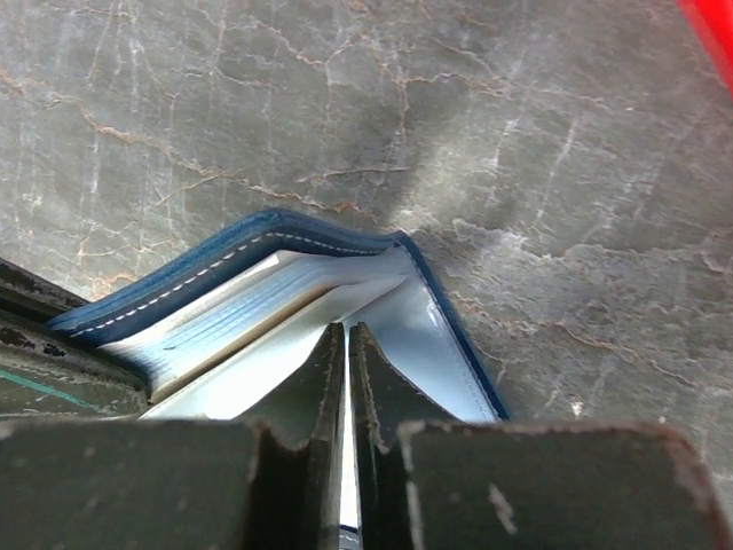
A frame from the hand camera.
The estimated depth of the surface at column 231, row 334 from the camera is 4.0 inches.
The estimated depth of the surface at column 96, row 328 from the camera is 3.6 inches.
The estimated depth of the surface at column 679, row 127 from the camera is 4.6 inches.
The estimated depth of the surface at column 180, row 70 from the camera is 6.6 inches.
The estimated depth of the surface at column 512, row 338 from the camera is 5.5 inches.
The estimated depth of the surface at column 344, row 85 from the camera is 5.7 inches.
